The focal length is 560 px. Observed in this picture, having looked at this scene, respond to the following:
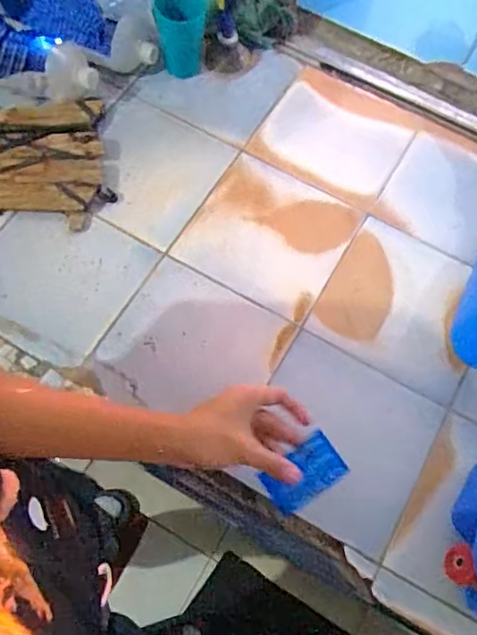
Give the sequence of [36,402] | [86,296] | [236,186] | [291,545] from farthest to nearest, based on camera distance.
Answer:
1. [236,186]
2. [86,296]
3. [291,545]
4. [36,402]

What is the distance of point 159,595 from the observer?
145.4cm

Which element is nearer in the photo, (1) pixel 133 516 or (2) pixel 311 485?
(2) pixel 311 485

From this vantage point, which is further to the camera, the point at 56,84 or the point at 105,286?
the point at 56,84

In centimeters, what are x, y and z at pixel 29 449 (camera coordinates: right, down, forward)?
(-18.0, 11.4, 47.6)

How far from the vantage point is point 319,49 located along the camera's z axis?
3.160 ft

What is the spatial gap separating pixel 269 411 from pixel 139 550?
1.13m

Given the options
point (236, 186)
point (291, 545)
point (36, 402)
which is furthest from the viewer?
point (236, 186)

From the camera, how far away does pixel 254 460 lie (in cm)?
52.1

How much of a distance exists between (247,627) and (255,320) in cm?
109.2

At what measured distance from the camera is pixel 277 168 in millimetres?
824

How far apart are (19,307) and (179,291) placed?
0.20 metres

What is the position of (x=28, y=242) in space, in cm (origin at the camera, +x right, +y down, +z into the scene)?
(-28.2, -10.0, 75.8)

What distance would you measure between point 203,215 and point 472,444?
45.6 cm

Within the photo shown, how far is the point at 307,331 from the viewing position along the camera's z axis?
0.71 m

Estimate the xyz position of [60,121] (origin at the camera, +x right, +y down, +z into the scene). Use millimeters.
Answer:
(-258, -283, 827)

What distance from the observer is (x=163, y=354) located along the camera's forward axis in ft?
2.28

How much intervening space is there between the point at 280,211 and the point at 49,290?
0.33m

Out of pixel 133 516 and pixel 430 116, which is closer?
pixel 430 116

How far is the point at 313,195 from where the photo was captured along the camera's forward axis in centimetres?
81.5

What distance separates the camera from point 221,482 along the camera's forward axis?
62.1cm

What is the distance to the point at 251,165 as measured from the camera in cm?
82.3

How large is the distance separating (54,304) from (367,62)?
661mm
